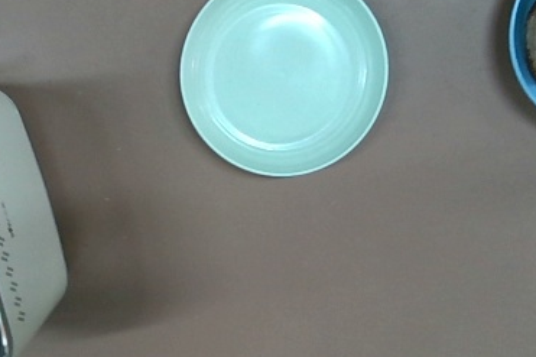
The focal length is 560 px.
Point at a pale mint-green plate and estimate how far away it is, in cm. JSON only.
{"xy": [283, 65], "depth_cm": 55.2}
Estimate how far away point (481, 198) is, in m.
0.571
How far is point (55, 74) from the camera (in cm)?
57.3
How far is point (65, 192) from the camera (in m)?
0.594
